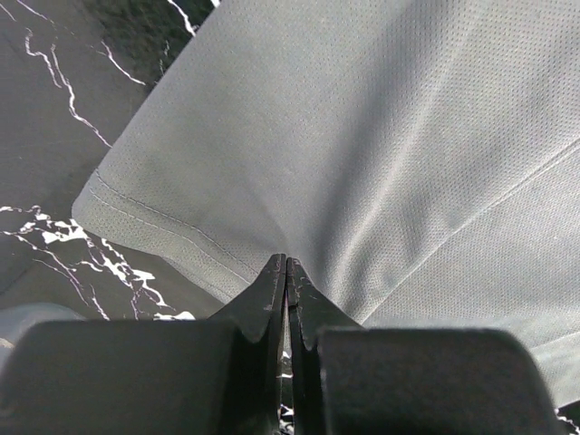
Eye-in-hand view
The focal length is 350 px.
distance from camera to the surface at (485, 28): 5 inches
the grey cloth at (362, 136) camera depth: 5 inches
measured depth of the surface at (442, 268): 7 inches
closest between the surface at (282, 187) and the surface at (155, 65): the surface at (155, 65)
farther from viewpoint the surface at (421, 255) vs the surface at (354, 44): the surface at (421, 255)
